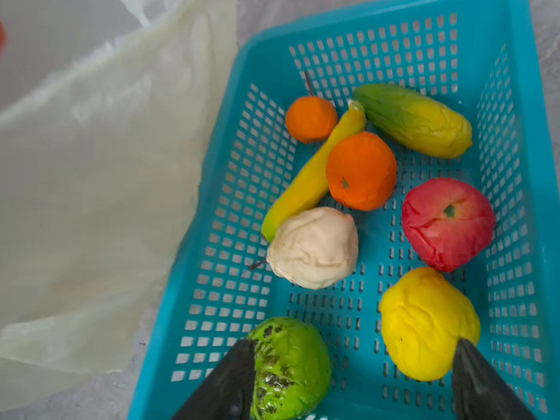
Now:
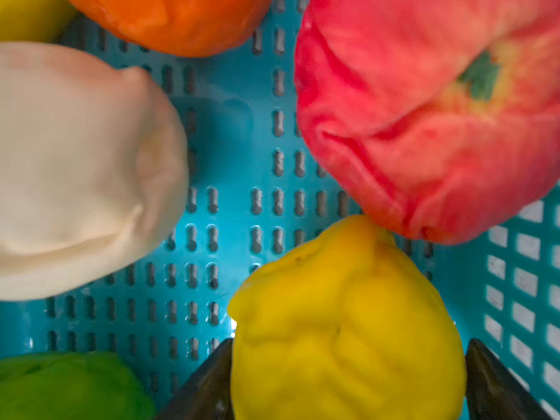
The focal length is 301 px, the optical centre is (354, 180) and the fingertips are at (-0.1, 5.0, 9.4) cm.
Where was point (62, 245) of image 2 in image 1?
[330, 262]
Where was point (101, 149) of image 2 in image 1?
[344, 235]
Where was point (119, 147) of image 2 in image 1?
[348, 234]
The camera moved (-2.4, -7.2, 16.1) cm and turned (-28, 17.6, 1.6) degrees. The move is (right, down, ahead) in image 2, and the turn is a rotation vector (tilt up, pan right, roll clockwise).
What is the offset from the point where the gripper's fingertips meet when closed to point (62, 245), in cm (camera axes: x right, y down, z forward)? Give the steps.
Match in image 1: (330, 262)
Lens distortion: small
Corrected for the turn = (330, 262) rotated by (28, -17.6, -1.6) degrees = (231, 113)
Disparity in x = 231 - 62 = 169 px
Pixels from centre = 231 - 354 = -123 px
Depth = (focal length × move right - pixels from centre × move ahead) / disparity = (301 × (-2.4) - (-123) × 16.1) / 169 = (-722.4 - (-1980.3)) / 169 = 1257.9 / 169 = 7.4 cm
Right of the camera = (x - centre x) × depth / focal length = (62 - 354) × 7.4 / 301 = -7.2 cm
Down from the camera = (y - centre y) × depth / focal length = (245 - 180) × 7.4 / 301 = 1.6 cm
From the fingertips = (right, down, depth) - fingertips = (-7.2, 1.6, 7.4) - (-0.1, 5.0, 9.4) = (-7.1, -3.4, -2.0) cm
Is that point where the fingertips would close? no
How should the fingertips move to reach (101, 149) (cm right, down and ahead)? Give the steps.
Match in image 1: (344, 235)
Lens distortion: small
Corrected for the turn = (344, 235) rotated by (28, -17.6, -1.6) degrees = (243, 83)
Disparity in x = 243 - 101 = 142 px
Pixels from centre = 243 - 354 = -111 px
Depth = (focal length × move right - pixels from centre × move ahead) / disparity = (301 × (-2.4) - (-111) × 16.1) / 142 = (-722.4 - (-1787.1)) / 142 = 1064.7 / 142 = 7.5 cm
Right of the camera = (x - centre x) × depth / focal length = (101 - 354) × 7.5 / 301 = -6.3 cm
Down from the camera = (y - centre y) × depth / focal length = (149 - 180) × 7.5 / 301 = -0.8 cm
From the fingertips = (right, down, depth) - fingertips = (-6.3, -0.8, 7.5) - (-0.1, 5.0, 9.4) = (-6.2, -5.8, -1.9) cm
Is that point where the fingertips would close? no
